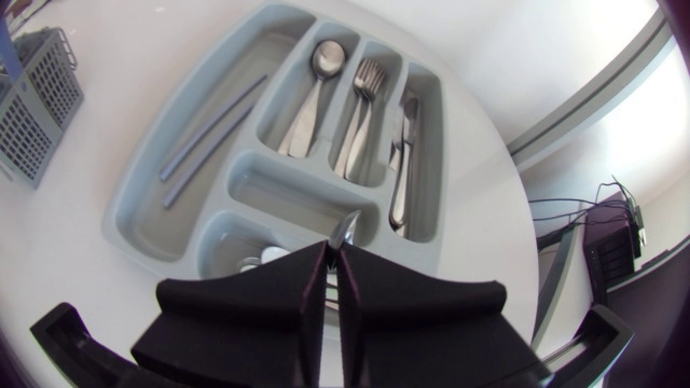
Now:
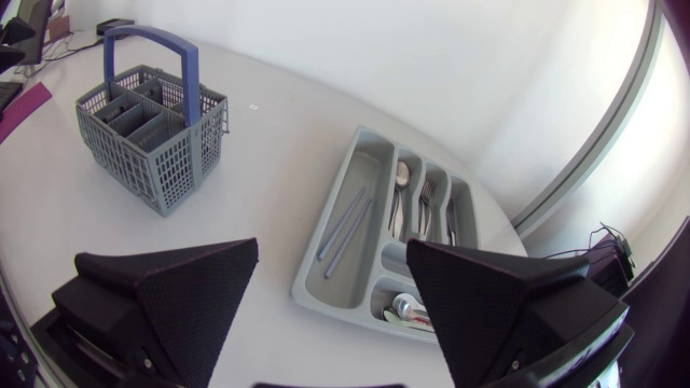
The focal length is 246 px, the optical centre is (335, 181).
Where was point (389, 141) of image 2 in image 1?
[311, 14]
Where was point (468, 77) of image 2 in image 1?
out of view
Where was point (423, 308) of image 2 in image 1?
hidden
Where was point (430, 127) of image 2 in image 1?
[401, 15]
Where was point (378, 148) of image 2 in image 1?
[299, 25]
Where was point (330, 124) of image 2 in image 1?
[249, 9]
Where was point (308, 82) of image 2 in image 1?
out of view
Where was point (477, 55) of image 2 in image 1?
out of view
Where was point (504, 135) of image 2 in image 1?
[501, 35]
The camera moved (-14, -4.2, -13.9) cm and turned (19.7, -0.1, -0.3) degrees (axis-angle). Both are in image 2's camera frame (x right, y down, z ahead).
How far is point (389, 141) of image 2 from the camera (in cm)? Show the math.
In image 1: (311, 14)
Lens distortion: too large to triangulate
Depth by eye ≈ 48.0 cm
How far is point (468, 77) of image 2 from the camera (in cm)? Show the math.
In image 1: out of view, so can't triangulate
Depth by eye ≈ 58.2 cm
